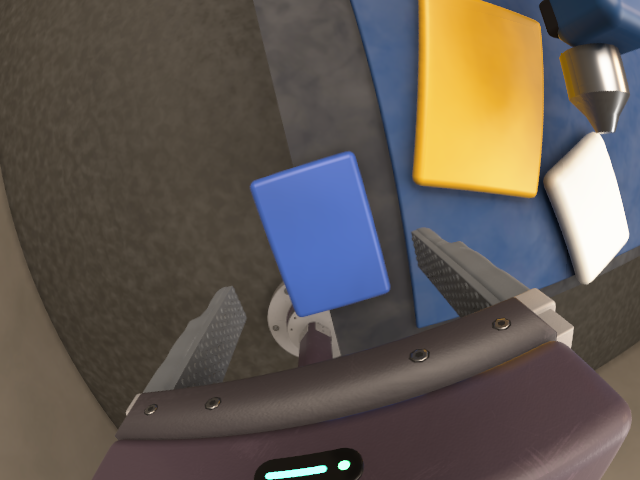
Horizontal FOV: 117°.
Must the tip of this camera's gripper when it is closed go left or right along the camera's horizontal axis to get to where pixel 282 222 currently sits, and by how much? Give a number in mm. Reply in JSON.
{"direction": "left", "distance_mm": 34}

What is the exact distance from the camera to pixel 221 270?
3.529ft

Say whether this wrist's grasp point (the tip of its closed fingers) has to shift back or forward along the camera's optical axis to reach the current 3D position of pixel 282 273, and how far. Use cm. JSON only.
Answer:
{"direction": "forward", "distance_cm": 8.3}

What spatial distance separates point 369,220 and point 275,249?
0.082 m

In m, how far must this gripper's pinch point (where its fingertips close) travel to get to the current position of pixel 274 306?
0.919

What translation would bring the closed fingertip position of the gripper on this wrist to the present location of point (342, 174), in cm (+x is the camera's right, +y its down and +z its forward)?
(1.5, -7.4, 6.1)

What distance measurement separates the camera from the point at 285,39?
0.224 metres

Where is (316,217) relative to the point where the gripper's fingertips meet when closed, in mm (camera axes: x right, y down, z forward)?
(-6, -40, 70)

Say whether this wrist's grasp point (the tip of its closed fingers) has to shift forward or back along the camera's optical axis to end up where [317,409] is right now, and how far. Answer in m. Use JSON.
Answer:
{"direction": "back", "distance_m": 0.127}

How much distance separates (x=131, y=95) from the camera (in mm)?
896

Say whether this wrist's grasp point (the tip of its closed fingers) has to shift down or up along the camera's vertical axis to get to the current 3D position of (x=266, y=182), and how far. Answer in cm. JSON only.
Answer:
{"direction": "up", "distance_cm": 6.8}

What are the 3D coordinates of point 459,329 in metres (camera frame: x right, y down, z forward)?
(0.033, 0.021, 0.067)

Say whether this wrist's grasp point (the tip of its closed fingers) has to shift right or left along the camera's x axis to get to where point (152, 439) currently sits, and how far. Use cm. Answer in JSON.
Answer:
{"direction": "left", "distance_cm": 4.4}

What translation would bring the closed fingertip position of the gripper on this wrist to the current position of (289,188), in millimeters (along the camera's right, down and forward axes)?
(-28, -63, 63)

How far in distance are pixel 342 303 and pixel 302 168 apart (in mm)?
122

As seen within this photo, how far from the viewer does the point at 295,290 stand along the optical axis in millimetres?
271

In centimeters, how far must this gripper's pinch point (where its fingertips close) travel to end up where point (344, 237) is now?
8.0

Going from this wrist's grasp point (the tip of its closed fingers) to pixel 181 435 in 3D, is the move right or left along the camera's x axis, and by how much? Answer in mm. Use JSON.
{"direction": "left", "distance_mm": 35}

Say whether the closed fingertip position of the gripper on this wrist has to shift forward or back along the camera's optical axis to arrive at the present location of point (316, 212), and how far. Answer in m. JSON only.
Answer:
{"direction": "forward", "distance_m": 0.069}

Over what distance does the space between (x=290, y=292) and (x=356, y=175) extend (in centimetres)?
11.5
